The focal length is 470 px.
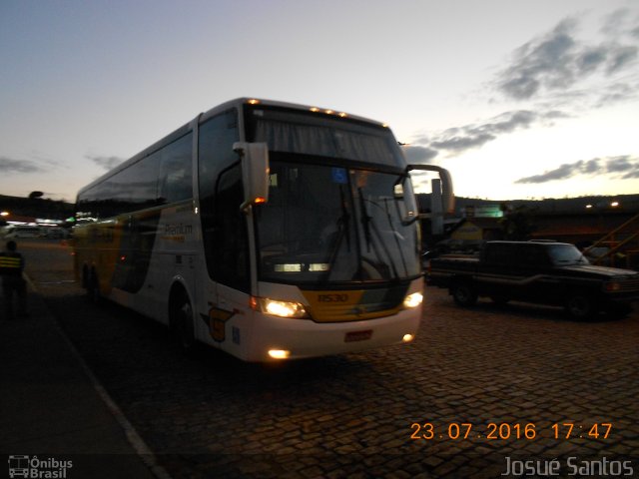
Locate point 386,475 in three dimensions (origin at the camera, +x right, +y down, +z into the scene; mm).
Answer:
(543, 1904, 3770)

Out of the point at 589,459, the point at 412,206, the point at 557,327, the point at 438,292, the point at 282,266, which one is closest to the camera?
the point at 589,459

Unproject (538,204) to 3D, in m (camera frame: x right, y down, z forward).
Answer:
(33.08, -5.35, 70.56)

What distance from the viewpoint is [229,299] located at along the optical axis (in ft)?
18.8

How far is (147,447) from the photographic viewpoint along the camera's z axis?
13.9 ft

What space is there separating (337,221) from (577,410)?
338cm

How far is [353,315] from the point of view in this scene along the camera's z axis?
5520mm

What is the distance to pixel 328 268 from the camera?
5.42 metres

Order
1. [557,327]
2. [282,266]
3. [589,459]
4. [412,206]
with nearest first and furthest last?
[589,459]
[282,266]
[412,206]
[557,327]

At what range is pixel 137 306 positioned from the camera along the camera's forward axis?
9.56 metres

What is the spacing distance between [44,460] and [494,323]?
9.28 m

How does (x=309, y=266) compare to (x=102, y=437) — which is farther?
(x=309, y=266)

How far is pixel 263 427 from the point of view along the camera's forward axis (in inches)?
187

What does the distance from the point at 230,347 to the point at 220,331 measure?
33 centimetres

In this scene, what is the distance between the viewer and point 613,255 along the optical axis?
17.4 m

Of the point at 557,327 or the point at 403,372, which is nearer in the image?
the point at 403,372

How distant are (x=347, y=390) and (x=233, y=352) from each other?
4.97 ft

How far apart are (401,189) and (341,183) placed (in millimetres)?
1041

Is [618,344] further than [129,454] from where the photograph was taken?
Yes

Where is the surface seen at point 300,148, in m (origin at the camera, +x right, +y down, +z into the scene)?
(-0.24, -1.12, 5.71)

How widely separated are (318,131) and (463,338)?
17.1 ft

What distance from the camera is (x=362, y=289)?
18.2 feet

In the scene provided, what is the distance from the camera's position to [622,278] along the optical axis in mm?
10688
